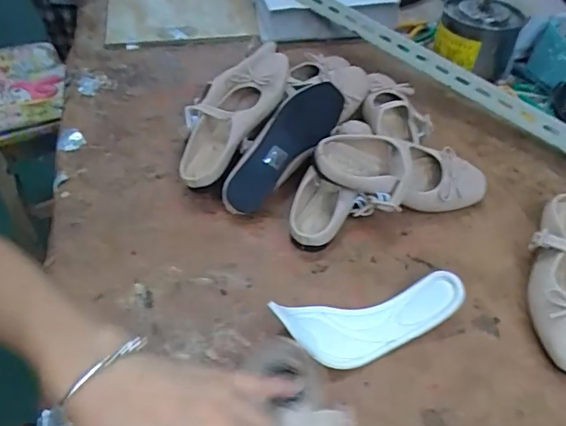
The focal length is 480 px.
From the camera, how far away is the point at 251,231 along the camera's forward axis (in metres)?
0.62

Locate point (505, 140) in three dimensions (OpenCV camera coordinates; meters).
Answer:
(0.349, -0.114, 0.747)

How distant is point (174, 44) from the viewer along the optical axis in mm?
897

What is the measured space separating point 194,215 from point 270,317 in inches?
7.34

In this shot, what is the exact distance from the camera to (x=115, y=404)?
0.27 m

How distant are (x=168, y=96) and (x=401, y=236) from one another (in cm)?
47.2

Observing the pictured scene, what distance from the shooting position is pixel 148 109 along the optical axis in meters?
0.80

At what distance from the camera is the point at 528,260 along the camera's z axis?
1.993 feet

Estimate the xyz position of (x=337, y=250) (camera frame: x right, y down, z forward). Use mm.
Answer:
(69, 47, 601)

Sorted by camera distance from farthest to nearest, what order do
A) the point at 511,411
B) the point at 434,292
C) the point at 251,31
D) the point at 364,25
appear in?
the point at 251,31
the point at 364,25
the point at 434,292
the point at 511,411

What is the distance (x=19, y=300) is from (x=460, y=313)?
1.441 ft

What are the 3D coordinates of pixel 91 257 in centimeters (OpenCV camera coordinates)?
(-22.7, 5.3, 56.6)

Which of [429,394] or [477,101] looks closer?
[429,394]

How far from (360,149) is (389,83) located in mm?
221

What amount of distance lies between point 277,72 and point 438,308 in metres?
0.38

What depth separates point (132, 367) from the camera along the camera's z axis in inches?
11.23

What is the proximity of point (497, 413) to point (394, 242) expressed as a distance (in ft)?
0.73

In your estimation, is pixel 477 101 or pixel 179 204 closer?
pixel 179 204

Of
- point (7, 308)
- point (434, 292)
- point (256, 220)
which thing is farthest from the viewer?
point (256, 220)

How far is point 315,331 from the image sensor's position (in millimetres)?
502

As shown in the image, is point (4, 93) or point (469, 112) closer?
point (469, 112)

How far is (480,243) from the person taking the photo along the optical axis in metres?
0.62

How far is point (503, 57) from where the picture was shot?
32.51 inches
